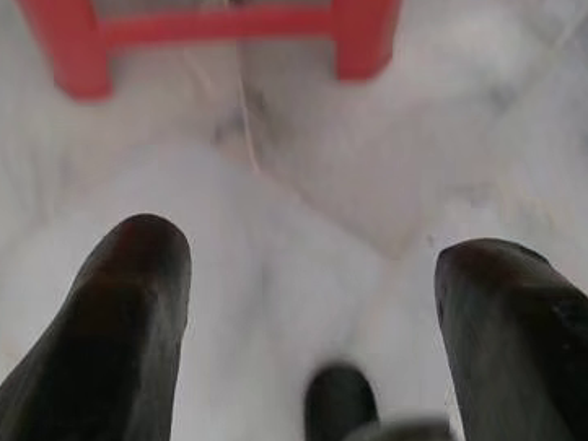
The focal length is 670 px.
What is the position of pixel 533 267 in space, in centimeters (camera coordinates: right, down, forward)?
(3.1, 0.6, 8.7)

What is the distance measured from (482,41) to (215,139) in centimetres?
29.6

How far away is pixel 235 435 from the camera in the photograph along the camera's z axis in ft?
2.064

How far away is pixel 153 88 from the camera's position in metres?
0.670

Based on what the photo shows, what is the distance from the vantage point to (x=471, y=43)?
2.279 feet

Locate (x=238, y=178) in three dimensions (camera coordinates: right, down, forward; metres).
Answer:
(-0.057, -0.042, 0.663)

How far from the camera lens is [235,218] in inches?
25.90

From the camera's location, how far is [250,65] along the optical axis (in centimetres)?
67.8

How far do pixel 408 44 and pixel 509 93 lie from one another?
115 mm

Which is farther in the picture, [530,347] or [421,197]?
[421,197]

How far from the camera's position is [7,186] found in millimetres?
652

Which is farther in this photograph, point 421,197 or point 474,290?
point 421,197

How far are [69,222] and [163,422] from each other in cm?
60.8

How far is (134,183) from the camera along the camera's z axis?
25.89 inches

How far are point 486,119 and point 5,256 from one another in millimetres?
504

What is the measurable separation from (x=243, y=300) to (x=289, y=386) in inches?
3.70

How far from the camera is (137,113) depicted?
2.186ft

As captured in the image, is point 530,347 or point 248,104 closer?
point 530,347

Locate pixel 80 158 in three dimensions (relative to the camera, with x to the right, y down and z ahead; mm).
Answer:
(-216, -62, 658)

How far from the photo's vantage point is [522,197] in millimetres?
677

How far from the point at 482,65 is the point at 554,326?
2.183 feet
